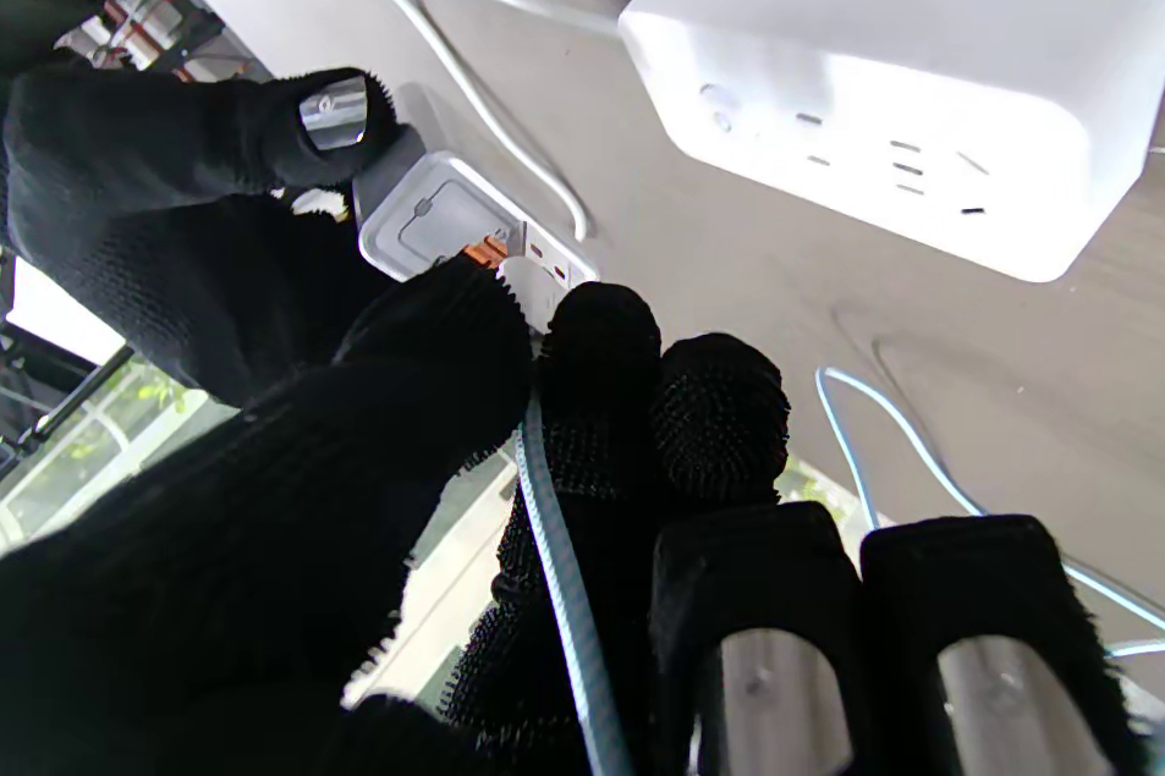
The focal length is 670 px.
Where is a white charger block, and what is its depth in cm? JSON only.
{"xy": [918, 87], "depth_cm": 11.4}
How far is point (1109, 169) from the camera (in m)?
0.117
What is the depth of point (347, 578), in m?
0.064
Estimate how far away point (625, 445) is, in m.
0.096
